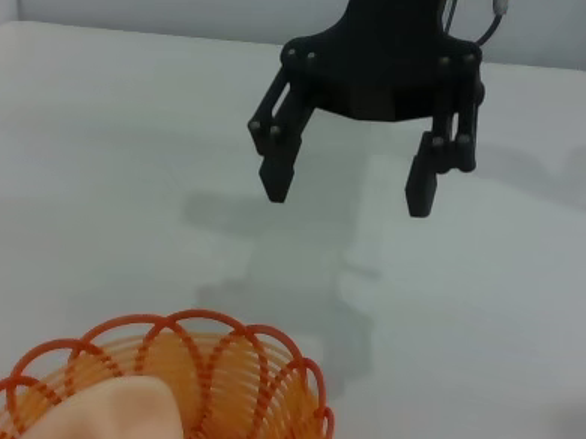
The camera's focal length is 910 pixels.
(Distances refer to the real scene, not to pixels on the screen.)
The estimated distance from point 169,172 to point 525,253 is 24 centimetres.
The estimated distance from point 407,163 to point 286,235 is 15 centimetres.
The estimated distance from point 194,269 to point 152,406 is 18 centimetres.
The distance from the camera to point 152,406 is 34 centimetres.
